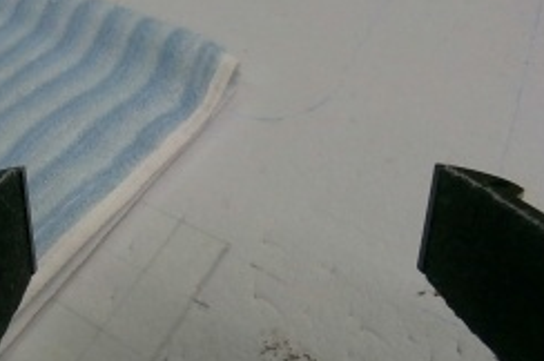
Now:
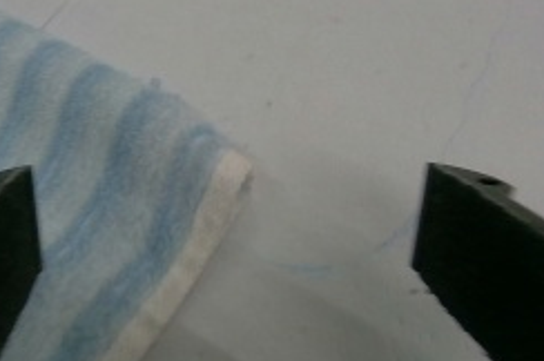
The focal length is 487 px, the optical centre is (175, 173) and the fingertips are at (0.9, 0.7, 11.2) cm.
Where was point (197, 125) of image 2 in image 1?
[211, 41]
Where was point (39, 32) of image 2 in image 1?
[116, 0]
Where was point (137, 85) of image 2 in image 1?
[173, 26]
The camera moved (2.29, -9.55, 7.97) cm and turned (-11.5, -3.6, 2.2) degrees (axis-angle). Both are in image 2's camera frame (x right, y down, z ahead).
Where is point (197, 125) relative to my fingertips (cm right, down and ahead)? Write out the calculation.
Match in image 1: (211, 41)
Lens distortion: small
With the camera's turn undone = (211, 41) rotated by (11.5, 3.6, -2.2) degrees = (239, -75)
Shift in y = -75 - 125 = -200 px
Pixels from centre = -75 - 173 = -248 px
Depth = (focal length × move down - pixels from centre × move ahead) / shift = (487 × (-9.55) - (-248) × 7.97) / (-200) = (-4650.85 - (-1976.56)) / (-200) = -2674.29 / (-200) = 13.4 cm
Right of the camera = (x - centre x) × depth / focal length = (197 - 175) × 13.4 / 487 = 0.6 cm
Down from the camera = (y - centre y) × depth / focal length = (125 - 173) × 13.4 / 487 = -1.3 cm
Offset = (right, down, depth) - fingertips = (0.6, -1.3, 13.4) - (0.9, 0.7, 11.2) = (-0.3, -2.0, 2.2) cm
If I closed now, would that point be between the fingertips? no
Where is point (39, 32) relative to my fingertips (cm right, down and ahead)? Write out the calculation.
Match in image 1: (116, 0)
Lens distortion: small
With the camera's turn undone = (116, 0) rotated by (11.5, 3.6, -2.2) degrees = (133, -117)
Shift in y = -117 - 32 = -149 px
Pixels from centre = -117 - 173 = -290 px
Depth = (focal length × move down - pixels from centre × move ahead) / shift = (487 × (-9.55) - (-290) × 7.97) / (-149) = (-4650.85 - (-2311.3)) / (-149) = -2339.55 / (-149) = 15.7 cm
Right of the camera = (x - centre x) × depth / focal length = (39 - 175) × 15.7 / 487 = -4.4 cm
Down from the camera = (y - centre y) × depth / focal length = (32 - 173) × 15.7 / 487 = -4.5 cm
Offset = (right, down, depth) - fingertips = (-4.4, -4.5, 15.7) - (0.9, 0.7, 11.2) = (-5.3, -5.2, 4.5) cm
If I closed now, would that point be between the fingertips? no
